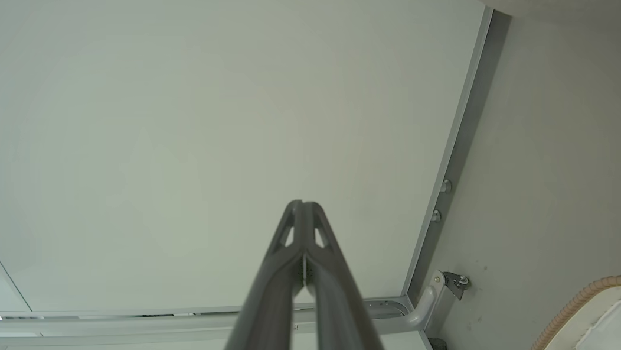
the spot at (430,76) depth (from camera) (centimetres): 63
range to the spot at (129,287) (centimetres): 79
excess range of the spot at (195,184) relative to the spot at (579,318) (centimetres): 33
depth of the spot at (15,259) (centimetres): 69
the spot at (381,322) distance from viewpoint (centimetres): 81
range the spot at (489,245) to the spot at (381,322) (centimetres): 36
